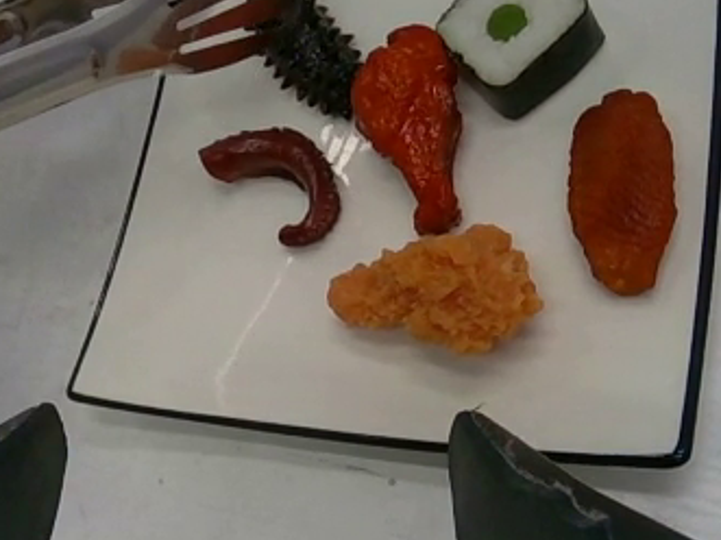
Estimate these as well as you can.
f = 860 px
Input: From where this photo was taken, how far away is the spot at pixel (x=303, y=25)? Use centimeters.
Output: Maybe 33.4 cm.
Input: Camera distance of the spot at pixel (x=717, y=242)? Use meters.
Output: 0.276 m or so.
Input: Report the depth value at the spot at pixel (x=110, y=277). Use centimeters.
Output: About 33.6 cm.
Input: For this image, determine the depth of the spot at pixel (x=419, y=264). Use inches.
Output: Roughly 10.2 in.
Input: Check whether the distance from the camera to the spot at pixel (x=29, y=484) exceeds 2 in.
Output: yes
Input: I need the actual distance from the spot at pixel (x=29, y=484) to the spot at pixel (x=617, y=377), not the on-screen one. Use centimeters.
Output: Around 18.1 cm.
